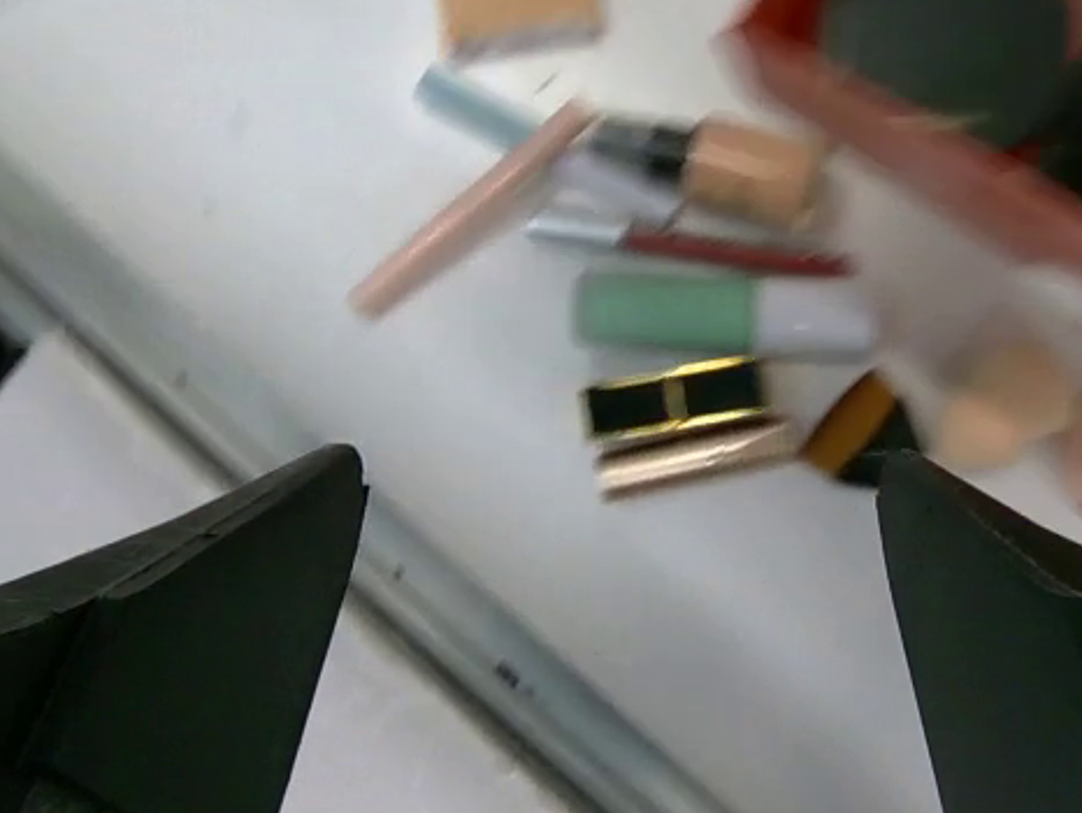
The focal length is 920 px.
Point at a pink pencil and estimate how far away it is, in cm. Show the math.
Location: (484, 205)
Opposite edges: (361, 312), (590, 113)
Apparent span = √((590 - 361)² + (312 - 113)²) = 303 px
Real span ≈ 13.2 cm
Distance = focal length · real span / apparent span = 920 · 13.2 / 303 = 40.1 cm
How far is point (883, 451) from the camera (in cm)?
35.1
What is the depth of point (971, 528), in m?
0.105
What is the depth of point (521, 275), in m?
0.391
